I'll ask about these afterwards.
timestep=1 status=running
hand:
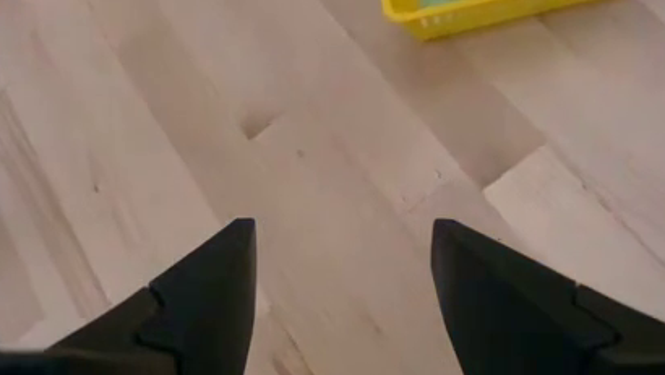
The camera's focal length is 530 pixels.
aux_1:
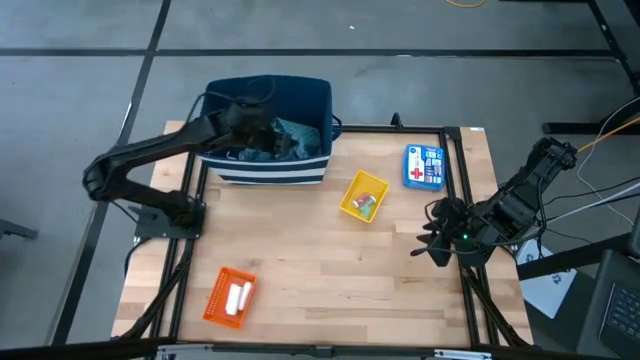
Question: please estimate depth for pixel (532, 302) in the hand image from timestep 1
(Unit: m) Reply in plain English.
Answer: That's 0.072 m.

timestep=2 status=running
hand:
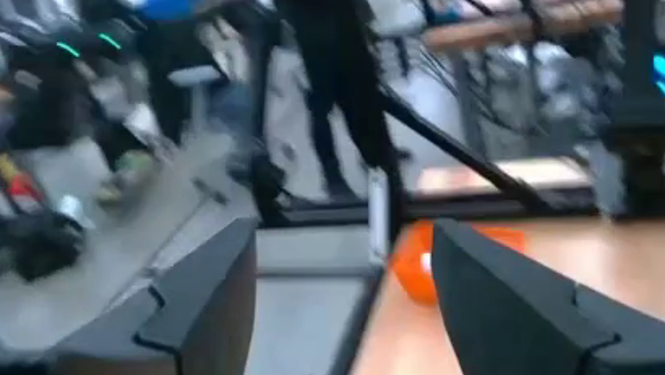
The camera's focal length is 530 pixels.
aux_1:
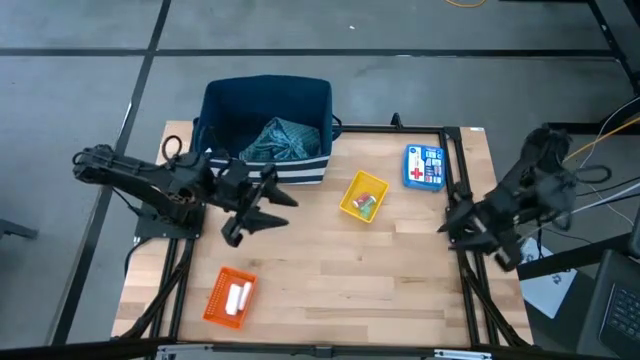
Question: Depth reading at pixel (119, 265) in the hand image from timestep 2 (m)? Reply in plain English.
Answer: 2.843 m or so.

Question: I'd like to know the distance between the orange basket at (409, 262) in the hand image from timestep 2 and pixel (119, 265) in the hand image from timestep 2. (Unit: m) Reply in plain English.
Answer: 2.497 m or so.

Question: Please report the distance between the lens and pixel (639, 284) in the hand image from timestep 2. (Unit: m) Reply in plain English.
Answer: 0.650 m or so.

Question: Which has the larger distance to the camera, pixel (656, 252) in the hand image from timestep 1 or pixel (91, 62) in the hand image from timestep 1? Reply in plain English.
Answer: It's pixel (91, 62) in the hand image from timestep 1.

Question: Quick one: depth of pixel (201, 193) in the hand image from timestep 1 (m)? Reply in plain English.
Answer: About 0.344 m.

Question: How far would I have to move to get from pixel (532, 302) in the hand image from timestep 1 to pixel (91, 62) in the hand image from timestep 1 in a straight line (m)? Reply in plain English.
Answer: It comes to 0.392 m.

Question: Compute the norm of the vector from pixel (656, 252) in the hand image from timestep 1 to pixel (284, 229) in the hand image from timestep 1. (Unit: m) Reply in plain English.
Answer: It's about 0.201 m.

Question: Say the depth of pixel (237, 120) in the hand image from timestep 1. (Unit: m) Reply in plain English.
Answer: I'd say 0.348 m.

